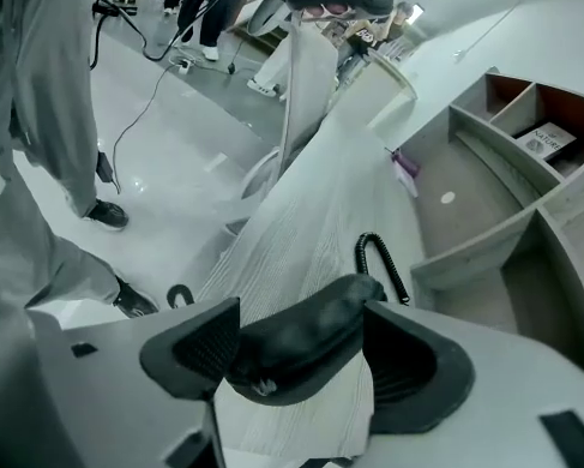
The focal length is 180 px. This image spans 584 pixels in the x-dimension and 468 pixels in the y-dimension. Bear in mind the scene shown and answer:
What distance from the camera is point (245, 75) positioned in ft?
3.980

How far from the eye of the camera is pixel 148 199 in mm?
787

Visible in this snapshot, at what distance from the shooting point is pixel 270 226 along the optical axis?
21.3 centimetres

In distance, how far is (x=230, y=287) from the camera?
16.1 centimetres

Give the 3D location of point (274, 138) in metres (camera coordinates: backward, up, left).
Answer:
(-1.014, 0.580, 0.114)

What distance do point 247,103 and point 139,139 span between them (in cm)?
74.1

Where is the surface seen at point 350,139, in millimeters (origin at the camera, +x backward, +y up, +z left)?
(-515, 299, -188)

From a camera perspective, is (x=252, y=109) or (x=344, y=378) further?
(x=252, y=109)

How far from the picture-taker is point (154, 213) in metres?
0.785

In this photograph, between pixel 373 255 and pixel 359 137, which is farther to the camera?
pixel 359 137

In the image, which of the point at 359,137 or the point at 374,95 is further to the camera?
the point at 374,95

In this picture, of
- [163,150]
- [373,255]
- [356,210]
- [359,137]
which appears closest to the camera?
[373,255]

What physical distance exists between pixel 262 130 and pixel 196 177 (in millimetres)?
486

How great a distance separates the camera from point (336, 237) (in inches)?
10.56

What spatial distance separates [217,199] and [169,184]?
0.937ft

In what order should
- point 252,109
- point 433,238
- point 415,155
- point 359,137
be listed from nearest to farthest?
1. point 433,238
2. point 359,137
3. point 415,155
4. point 252,109

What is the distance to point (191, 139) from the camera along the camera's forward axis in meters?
1.011

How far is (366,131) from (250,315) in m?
0.833

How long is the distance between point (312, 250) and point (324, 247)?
0.073ft

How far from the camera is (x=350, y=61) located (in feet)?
5.006

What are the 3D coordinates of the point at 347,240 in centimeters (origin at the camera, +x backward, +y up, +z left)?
(-27.7, -1.1, -8.6)

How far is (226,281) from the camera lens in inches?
6.35

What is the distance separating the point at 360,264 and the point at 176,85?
1.411m
